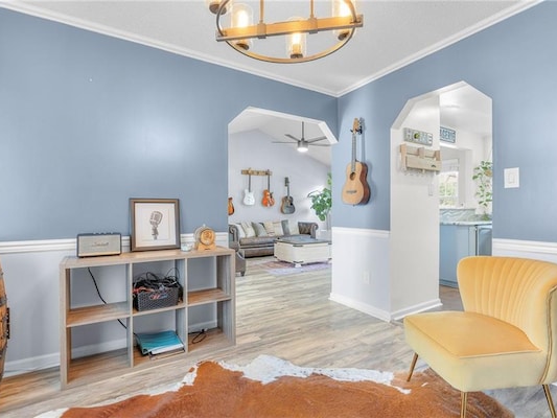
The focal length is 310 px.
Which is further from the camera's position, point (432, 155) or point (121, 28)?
point (432, 155)

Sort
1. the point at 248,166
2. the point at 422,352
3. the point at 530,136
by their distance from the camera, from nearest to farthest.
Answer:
the point at 422,352 < the point at 530,136 < the point at 248,166

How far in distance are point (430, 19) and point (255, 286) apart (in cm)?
349

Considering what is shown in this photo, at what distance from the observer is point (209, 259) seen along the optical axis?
274 cm

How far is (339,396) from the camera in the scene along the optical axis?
169cm

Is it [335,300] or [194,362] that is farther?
[335,300]

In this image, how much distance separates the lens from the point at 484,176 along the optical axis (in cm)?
488

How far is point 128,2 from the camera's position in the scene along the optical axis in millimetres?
2052

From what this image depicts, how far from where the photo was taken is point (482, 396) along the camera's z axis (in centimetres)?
163

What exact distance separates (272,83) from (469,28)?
1713mm

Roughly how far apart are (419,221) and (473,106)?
2.05 m

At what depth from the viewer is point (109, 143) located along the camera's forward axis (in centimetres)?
236

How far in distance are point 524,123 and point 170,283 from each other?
8.72 feet

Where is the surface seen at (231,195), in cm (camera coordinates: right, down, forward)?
(-113, -32, 758)

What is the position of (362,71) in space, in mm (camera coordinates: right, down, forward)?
(809, -1325, 2948)

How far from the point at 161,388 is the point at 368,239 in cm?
218

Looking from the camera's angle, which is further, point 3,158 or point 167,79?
point 167,79

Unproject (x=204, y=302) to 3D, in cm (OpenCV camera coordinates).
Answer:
(-55, 70, 234)

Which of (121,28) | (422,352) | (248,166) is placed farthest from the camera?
(248,166)

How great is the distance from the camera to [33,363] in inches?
84.0

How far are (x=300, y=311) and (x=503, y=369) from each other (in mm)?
2036

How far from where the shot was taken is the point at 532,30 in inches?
75.1

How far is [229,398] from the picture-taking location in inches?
67.2
